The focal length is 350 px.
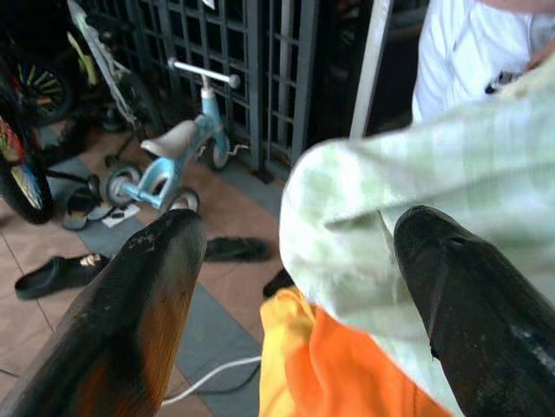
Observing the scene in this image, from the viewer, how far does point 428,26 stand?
85.5 centimetres

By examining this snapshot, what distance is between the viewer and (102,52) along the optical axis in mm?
1250

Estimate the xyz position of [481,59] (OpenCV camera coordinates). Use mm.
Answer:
(424, -317, 740)

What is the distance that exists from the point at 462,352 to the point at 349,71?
1102 millimetres

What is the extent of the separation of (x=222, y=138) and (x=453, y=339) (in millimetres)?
1201

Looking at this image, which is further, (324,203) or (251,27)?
(251,27)

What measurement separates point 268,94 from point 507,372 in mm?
1148

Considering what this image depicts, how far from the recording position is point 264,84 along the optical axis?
1116 mm

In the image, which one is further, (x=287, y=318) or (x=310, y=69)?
(x=310, y=69)

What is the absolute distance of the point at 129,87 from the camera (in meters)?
1.25

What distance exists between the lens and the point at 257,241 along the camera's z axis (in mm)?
1064

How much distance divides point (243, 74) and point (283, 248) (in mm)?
1087

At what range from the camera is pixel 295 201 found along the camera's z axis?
6.39 inches

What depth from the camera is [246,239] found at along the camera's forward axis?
1.06m

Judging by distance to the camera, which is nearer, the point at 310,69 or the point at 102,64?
the point at 310,69

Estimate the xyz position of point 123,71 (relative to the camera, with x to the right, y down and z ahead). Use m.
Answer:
(-0.563, -0.489, 1.241)

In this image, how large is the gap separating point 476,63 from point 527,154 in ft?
2.55

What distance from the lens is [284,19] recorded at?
1.00m

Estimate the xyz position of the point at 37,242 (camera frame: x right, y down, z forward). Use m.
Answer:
(-0.739, 0.102, 1.055)

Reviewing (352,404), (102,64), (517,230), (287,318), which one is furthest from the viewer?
(102,64)

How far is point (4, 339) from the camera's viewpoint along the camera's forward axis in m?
0.86

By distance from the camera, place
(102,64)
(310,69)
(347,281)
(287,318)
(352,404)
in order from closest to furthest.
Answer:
(347,281)
(352,404)
(287,318)
(310,69)
(102,64)

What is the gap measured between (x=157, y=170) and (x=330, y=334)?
1013 millimetres
